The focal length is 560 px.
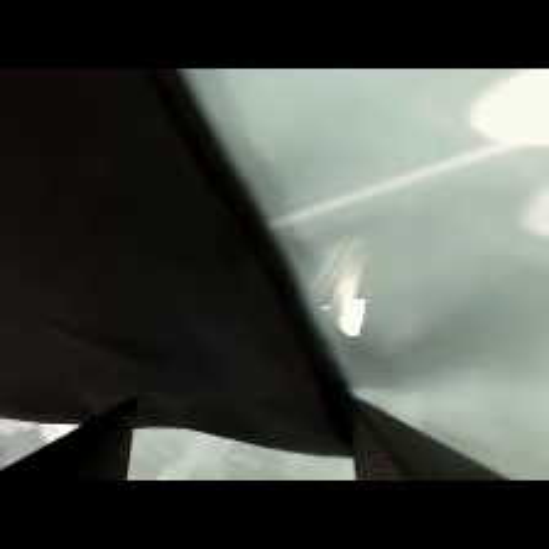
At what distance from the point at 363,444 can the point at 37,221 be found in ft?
0.455

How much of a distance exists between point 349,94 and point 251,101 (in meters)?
0.025

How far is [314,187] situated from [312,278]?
0.103 feet

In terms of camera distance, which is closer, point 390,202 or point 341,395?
point 390,202

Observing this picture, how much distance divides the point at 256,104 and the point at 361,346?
3.26 inches

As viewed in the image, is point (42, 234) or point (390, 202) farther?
point (42, 234)

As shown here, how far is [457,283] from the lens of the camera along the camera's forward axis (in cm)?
14.6

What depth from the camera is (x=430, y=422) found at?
188 mm

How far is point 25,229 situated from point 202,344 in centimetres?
8.0

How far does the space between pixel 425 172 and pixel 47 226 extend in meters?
0.136

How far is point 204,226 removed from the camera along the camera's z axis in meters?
0.172

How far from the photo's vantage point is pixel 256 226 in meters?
0.164

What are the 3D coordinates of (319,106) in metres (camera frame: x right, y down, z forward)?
(0.019, -0.046, 0.129)

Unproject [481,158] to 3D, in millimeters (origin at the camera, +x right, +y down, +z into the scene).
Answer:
(52, -32, 122)

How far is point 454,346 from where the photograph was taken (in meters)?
0.161

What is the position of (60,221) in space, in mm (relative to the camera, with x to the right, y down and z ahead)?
(-64, -30, 200)

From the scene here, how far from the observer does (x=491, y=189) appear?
0.411 ft

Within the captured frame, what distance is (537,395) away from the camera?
0.520ft

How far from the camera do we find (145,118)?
0.500 ft

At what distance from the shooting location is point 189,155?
0.156 metres
